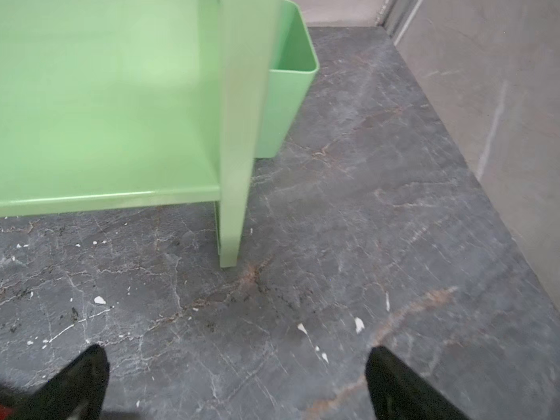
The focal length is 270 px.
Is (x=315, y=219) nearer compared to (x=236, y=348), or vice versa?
(x=236, y=348)

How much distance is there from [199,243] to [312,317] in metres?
0.111

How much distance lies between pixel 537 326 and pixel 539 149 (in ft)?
0.577

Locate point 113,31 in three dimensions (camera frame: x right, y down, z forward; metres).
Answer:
(-0.100, -0.100, 0.144)

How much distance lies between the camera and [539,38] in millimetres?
324

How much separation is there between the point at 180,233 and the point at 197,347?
89 mm

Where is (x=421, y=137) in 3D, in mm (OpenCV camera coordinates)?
(164, -81, 345)

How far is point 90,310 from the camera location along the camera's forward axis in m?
0.187

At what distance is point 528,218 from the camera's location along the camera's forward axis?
13.46 inches

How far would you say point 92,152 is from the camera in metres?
0.108

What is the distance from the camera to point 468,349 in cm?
24.5

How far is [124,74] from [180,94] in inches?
1.32

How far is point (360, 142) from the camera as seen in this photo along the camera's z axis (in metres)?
0.323

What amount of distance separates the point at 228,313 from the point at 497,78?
0.406 metres

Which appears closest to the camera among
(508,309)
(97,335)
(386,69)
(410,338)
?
(97,335)

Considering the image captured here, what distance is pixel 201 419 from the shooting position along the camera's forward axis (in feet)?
0.584

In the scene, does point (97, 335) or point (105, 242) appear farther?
point (105, 242)

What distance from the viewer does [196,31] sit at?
0.157 m

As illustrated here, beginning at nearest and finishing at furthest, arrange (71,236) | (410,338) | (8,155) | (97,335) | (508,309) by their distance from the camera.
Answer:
(8,155)
(97,335)
(71,236)
(410,338)
(508,309)

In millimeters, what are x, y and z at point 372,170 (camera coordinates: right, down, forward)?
(97, -40, 307)

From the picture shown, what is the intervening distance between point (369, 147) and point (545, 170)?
18.0cm

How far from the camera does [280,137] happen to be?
9.84 inches

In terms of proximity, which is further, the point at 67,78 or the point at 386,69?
the point at 386,69
